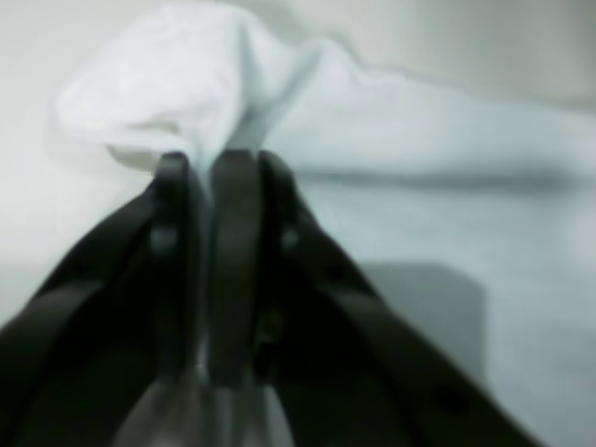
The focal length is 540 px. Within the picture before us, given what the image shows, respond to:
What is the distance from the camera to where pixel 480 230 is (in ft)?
0.469

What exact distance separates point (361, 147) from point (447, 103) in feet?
0.078

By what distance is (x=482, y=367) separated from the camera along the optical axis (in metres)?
0.142

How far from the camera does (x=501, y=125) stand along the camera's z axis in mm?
140

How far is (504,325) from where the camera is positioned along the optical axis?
0.471ft

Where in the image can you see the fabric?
(195, 74)

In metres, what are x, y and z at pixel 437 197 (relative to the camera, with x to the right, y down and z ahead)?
(0.034, -0.007, 0.142)

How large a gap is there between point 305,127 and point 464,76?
0.052 meters

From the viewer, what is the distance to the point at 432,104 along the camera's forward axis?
13.9cm

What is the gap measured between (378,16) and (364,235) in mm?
64

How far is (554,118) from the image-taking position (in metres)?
0.144

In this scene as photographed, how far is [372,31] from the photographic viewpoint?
0.156 m

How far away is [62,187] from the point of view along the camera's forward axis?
144 mm

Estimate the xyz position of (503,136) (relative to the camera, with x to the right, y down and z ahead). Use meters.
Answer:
(0.050, -0.021, 0.141)

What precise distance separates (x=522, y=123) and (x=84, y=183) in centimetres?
11.5
